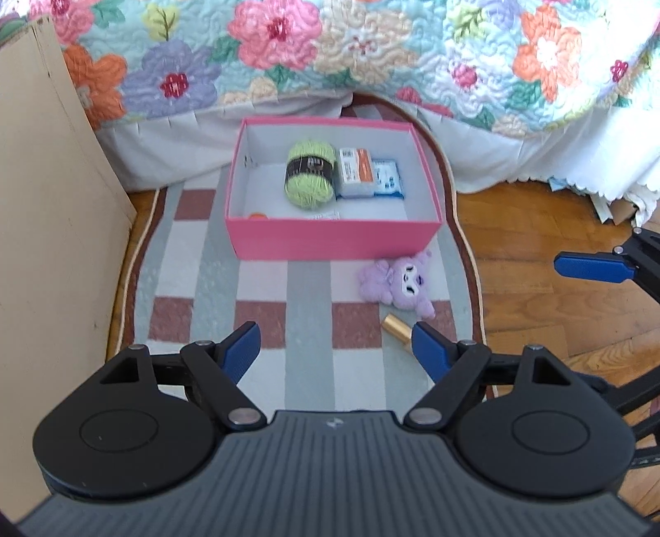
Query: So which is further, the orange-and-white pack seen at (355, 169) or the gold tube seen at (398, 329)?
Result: The orange-and-white pack.
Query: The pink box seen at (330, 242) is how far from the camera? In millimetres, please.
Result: Approx. 403mm.
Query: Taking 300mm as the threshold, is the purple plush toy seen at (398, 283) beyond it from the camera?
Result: Yep.
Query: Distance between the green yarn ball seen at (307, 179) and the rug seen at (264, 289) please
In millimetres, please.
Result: Approx. 169mm.
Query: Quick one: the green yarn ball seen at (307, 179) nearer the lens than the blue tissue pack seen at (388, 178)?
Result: Yep.
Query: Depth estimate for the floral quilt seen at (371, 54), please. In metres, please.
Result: Approx. 0.374m.
